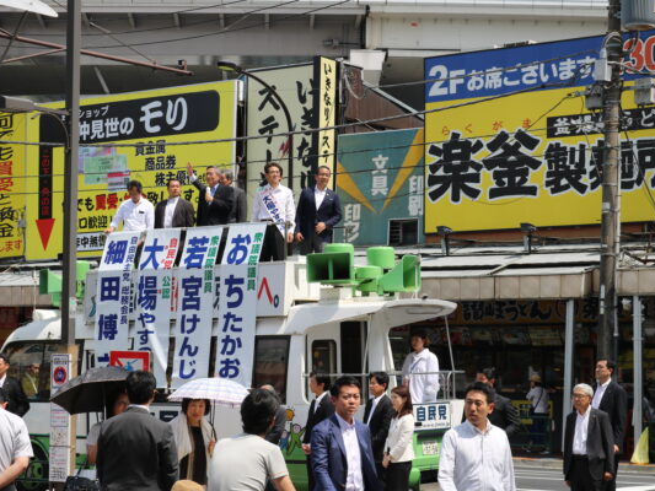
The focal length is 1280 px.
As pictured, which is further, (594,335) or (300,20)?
(300,20)

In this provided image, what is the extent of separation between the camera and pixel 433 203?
30.9m

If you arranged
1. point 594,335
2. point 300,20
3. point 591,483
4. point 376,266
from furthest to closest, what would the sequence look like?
point 300,20 > point 594,335 > point 376,266 > point 591,483

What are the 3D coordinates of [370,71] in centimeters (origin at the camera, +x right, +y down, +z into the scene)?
(139, -564, 4157)

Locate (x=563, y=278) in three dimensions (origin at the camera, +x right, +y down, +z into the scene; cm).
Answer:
(472, 65, 2569)

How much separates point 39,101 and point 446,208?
20.3m

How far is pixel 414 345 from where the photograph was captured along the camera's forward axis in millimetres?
15991

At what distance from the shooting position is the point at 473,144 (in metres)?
30.4

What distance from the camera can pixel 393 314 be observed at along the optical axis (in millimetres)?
15966

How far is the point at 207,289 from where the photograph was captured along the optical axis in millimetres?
17115

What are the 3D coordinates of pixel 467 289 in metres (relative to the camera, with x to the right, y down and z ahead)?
(2.91, 0.91, 26.69)

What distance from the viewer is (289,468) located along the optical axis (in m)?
15.5

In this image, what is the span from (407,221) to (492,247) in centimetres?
277

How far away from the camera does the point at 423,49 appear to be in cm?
4402

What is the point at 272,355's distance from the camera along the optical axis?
16230 mm

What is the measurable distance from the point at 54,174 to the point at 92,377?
26.9 m

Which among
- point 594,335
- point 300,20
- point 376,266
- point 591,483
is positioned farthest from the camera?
point 300,20

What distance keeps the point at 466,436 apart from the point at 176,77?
42.5 m

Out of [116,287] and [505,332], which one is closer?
[116,287]

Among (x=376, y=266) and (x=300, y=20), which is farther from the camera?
(x=300, y=20)

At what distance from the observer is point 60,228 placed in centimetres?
3720

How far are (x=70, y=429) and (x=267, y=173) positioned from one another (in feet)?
14.6

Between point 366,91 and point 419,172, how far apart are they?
515 cm
